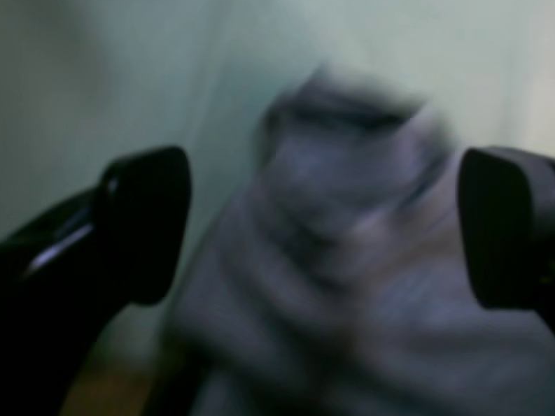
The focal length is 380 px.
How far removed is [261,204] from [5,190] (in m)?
0.103

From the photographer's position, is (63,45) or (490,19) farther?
(490,19)

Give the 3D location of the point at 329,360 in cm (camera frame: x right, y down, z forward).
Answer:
(2.7, 7.7, 19.4)

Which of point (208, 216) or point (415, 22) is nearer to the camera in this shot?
point (208, 216)

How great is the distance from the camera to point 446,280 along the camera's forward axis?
0.223 meters

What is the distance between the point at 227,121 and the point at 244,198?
1.60 inches

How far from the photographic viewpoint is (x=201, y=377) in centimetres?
18.5

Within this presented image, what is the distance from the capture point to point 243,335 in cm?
18.6

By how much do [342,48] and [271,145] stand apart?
78mm

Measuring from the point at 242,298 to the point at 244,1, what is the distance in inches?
6.09

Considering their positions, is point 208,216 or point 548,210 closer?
point 548,210

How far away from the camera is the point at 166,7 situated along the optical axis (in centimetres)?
18.8

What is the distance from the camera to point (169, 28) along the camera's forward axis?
0.188 metres

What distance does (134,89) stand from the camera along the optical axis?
18.2cm

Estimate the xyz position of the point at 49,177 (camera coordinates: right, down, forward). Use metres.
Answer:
(-0.092, -0.013, 0.168)

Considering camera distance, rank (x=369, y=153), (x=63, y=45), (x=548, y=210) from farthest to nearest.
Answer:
(x=369, y=153), (x=63, y=45), (x=548, y=210)

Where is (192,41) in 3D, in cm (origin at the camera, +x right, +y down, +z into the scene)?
(-4.1, -8.3, 19.2)

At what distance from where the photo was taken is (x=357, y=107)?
0.684 feet

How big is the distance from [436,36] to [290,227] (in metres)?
0.176

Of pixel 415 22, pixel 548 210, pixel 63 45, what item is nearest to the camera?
pixel 548 210

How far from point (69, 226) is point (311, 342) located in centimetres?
14.7

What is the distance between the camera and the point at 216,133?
0.195 metres

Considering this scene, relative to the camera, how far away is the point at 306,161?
0.654 feet
